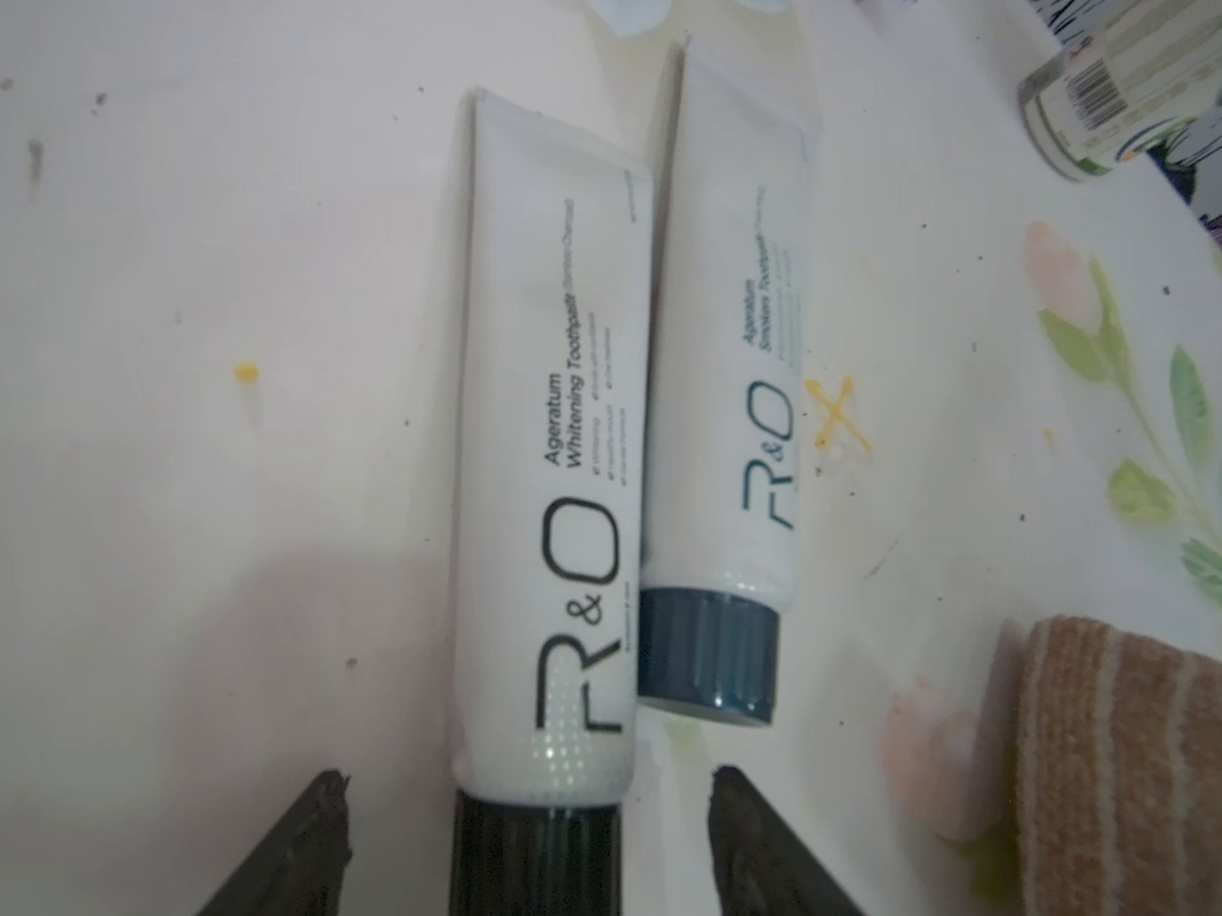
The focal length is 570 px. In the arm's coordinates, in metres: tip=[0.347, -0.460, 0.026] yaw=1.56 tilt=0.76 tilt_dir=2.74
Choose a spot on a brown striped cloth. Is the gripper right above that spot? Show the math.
Brown striped cloth: pixel (1187, 839)
Where the gripper would land: (542, 810)
Gap right in the image: about 0.141 m
Gap up in the image: about -0.014 m
Image right, in the arm's axes = (cos(yaw), sin(yaw)) = (cos(1.56), sin(1.56)) = (0.011, 1.000)
Image up, in the arm's axes = (-sin(yaw), cos(yaw)) = (-1.000, 0.011)
Move = gap right * image right + gap up * image up = 0.141 * (0.011, 1.000) + (-0.014) * (-1.000, 0.011) = (0.016, 0.141) m
Target = tip + move = (0.347, -0.460) + (0.016, 0.141) = (0.363, -0.319) m
Distance to move = sqrt(0.016^2 + 0.141^2) = 0.142 m
Lined up (within 0.02 m)? 0.142 >= 0.02, so no
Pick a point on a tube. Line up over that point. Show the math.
Tube: pixel (560, 257)
Where the gripper would land: (542, 810)
Gap right in the image: about 0.005 m
Gap up in the image: about 0.099 m
Image right, in the arm's axes = (cos(yaw), sin(yaw)) = (cos(1.56), sin(1.56)) = (0.011, 1.000)
Image up, in the arm's axes = (-sin(yaw), cos(yaw)) = (-1.000, 0.011)
Move = gap right * image right + gap up * image up = 0.005 * (0.011, 1.000) + 0.099 * (-1.000, 0.011) = (-0.099, 0.006) m
Target = tip + move = (0.347, -0.460) + (-0.099, 0.006) = (0.248, -0.454) m
Distance to move = sqrt((-0.099)^2 + 0.006^2) = 0.099 m
Lined up before moving (within 0.02 m)? 0.099 >= 0.02, so no
